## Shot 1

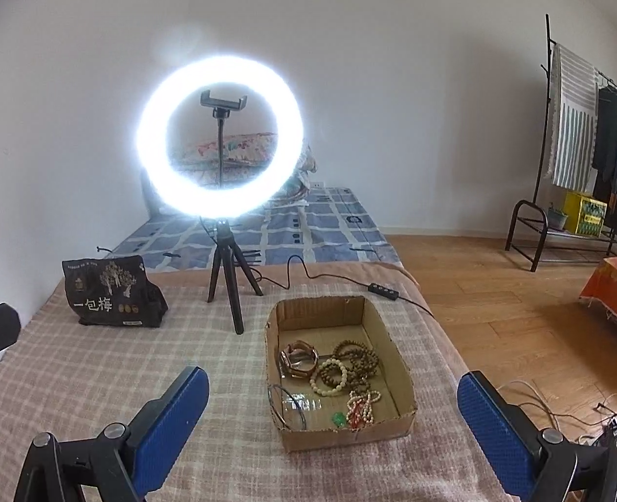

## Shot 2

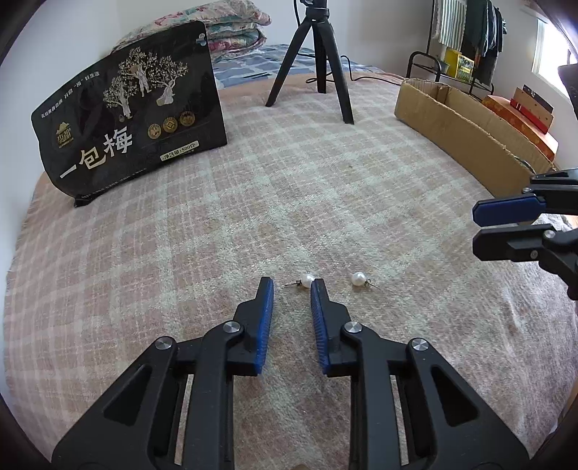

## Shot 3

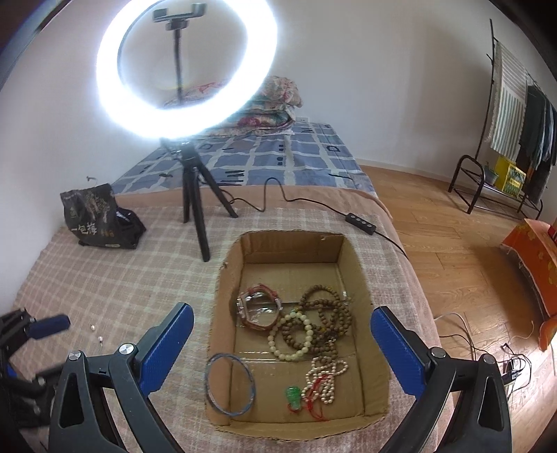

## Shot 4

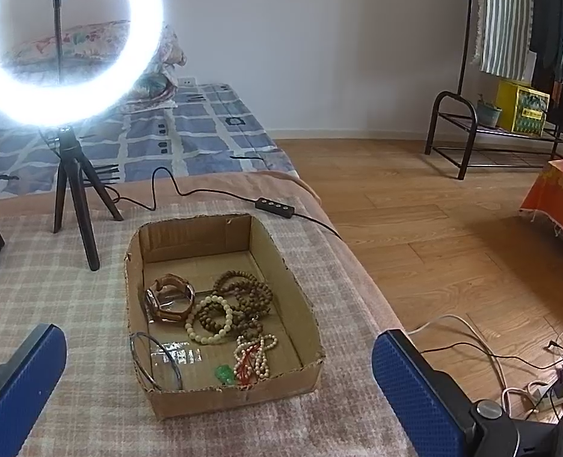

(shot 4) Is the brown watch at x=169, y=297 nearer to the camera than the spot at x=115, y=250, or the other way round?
The brown watch at x=169, y=297

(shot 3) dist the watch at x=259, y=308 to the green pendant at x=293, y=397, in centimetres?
Approx. 13.1 centimeters

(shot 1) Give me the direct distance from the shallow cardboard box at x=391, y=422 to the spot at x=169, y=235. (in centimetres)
Approx. 102.5 centimeters

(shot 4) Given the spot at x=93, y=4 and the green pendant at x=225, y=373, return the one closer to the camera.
The green pendant at x=225, y=373

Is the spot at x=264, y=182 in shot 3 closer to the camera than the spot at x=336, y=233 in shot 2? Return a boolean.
False

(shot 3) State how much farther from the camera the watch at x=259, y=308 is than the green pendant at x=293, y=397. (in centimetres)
Approx. 9.2 centimeters

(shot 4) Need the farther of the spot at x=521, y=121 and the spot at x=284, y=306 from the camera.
The spot at x=521, y=121

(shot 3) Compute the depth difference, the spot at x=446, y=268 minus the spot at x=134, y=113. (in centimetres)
Approx. 54.7 centimeters

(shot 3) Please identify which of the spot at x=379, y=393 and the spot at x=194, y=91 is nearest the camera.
The spot at x=379, y=393

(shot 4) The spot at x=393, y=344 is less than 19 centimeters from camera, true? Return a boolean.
True

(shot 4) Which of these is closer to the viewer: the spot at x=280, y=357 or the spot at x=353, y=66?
The spot at x=280, y=357

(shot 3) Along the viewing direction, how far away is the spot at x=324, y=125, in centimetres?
Approx. 126.0 centimeters

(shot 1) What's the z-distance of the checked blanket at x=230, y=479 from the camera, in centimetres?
Approx. 27.1 centimeters

